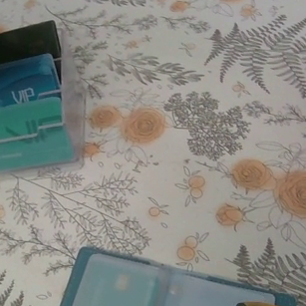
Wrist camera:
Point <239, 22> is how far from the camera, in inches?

16.5 inches

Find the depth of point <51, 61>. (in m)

0.348 meters

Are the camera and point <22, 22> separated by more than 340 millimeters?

yes

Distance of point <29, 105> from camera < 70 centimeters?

yes

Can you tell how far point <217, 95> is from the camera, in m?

0.372 meters

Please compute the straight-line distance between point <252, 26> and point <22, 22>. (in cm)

27.8 centimeters

